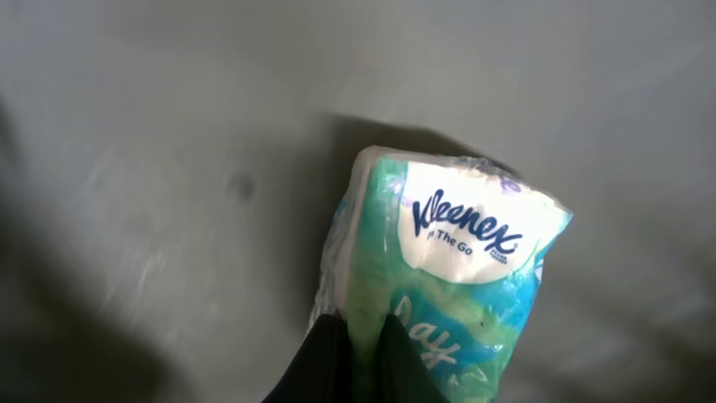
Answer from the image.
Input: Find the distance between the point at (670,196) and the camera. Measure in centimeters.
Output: approximately 11.8 cm
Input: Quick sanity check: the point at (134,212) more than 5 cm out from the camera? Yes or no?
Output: yes
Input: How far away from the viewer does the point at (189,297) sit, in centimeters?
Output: approximately 10.6 cm
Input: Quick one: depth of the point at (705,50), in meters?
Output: approximately 0.108 m
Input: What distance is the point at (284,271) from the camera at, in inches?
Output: approximately 4.2 in
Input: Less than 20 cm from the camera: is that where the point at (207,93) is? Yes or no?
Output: yes
